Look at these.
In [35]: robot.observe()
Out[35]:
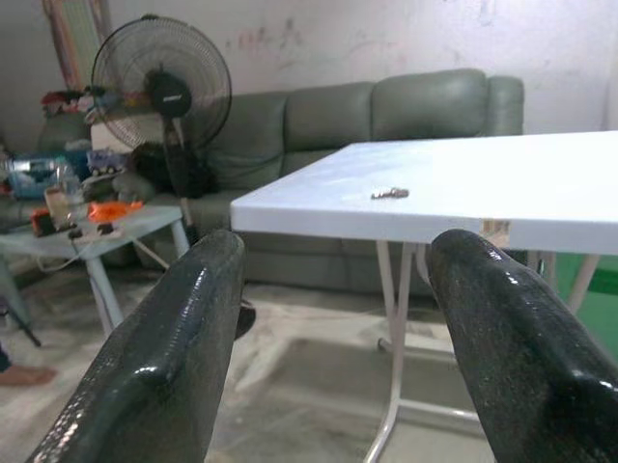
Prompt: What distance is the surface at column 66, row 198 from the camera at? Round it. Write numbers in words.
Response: One hundred fifty-nine centimetres.

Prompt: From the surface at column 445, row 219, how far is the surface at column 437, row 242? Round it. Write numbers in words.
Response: Forty-one centimetres.

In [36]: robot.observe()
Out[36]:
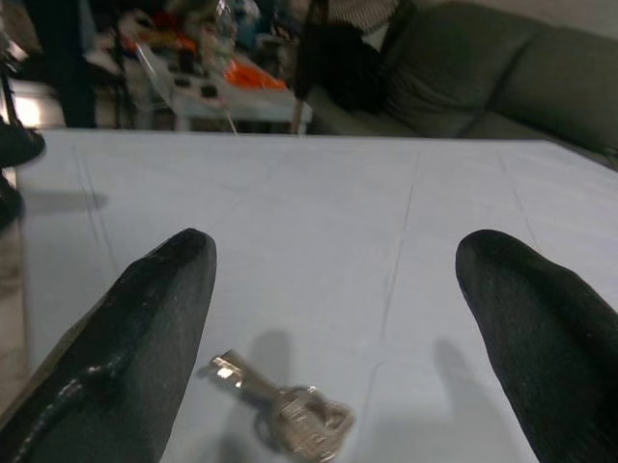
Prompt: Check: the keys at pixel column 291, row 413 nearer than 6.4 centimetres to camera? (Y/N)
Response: N.

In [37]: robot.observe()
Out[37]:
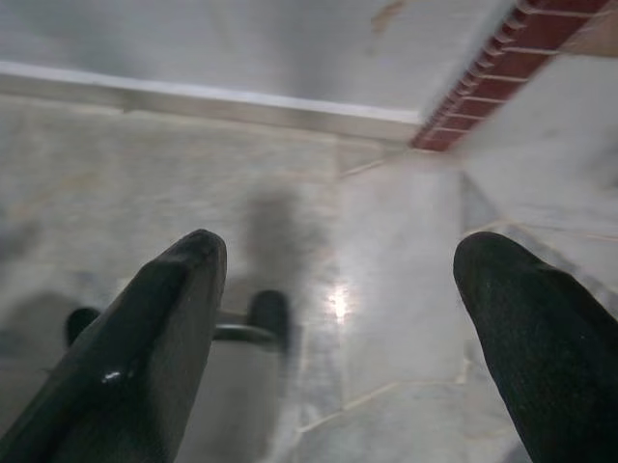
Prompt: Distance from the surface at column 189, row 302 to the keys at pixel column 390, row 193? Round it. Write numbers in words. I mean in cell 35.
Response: Fifty-seven centimetres.

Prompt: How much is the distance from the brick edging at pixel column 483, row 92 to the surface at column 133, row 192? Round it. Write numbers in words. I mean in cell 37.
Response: Fifty-six centimetres.

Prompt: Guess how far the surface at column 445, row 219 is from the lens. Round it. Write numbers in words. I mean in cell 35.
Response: Forty-nine centimetres.

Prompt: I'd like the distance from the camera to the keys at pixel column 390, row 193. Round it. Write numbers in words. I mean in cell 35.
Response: Sixty-one centimetres.

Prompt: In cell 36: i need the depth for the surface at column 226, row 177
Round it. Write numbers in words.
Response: Twenty-nine centimetres.

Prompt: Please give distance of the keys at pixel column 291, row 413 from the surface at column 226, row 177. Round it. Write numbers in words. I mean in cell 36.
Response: Nineteen centimetres.

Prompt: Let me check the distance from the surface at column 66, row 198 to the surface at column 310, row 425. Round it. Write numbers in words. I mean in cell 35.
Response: One hundred thirty centimetres.

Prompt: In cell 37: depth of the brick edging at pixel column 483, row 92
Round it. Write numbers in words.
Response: Forty-five centimetres.

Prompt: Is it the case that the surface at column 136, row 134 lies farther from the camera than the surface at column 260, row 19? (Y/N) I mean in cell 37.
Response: Y.

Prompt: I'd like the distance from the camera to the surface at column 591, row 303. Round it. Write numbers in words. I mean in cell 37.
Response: Seven centimetres.

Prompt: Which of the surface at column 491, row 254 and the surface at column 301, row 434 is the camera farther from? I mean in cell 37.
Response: The surface at column 301, row 434.

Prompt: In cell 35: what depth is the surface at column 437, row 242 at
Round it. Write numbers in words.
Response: Ten centimetres.

